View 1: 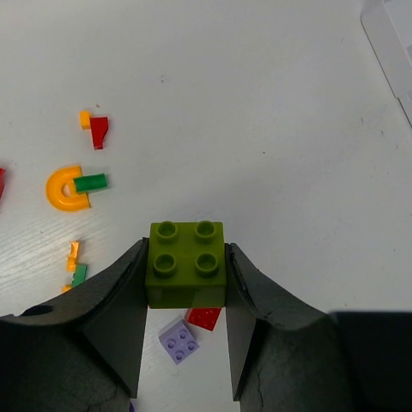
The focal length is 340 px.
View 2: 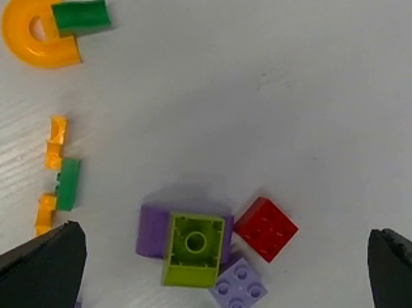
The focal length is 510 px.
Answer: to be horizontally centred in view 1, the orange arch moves right.
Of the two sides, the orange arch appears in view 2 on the left.
